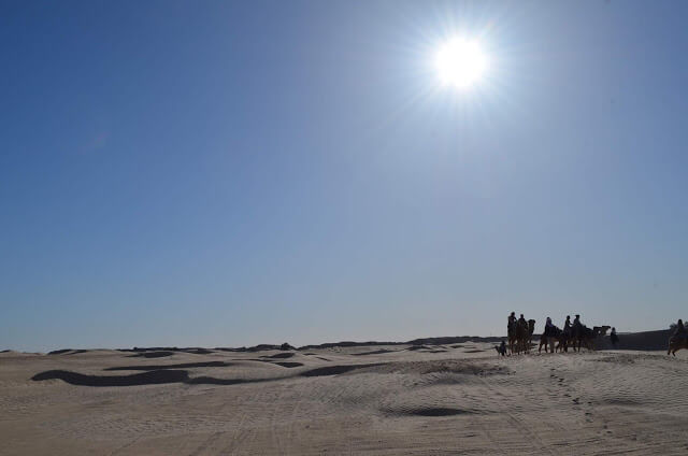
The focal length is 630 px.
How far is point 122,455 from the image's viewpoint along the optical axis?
39.8 feet

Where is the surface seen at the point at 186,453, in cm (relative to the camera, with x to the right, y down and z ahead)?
(-297, 425, 1185)

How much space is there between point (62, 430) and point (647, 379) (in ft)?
49.1

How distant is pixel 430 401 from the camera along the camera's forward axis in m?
15.3

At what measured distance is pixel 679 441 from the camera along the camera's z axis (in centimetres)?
1028

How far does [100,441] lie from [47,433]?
8.76 ft

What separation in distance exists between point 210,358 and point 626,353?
94.2 ft

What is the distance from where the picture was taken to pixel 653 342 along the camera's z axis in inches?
1606

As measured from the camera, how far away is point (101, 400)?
22.2 m

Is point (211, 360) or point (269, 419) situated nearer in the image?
point (269, 419)

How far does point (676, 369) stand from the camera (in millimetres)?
17016

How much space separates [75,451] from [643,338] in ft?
127

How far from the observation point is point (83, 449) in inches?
523

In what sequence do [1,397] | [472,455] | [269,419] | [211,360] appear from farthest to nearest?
[211,360] → [1,397] → [269,419] → [472,455]

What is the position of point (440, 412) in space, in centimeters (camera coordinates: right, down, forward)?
(218, 418, 1423)

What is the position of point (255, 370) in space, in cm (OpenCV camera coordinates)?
(-420, 675, 2978)

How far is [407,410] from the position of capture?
1492 cm

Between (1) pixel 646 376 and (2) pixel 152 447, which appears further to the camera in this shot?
(1) pixel 646 376

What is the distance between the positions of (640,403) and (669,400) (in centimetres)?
71

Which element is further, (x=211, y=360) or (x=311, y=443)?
(x=211, y=360)

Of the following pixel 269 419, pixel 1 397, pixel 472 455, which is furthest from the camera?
pixel 1 397

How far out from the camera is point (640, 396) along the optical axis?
46.3 ft

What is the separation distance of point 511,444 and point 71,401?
17966mm
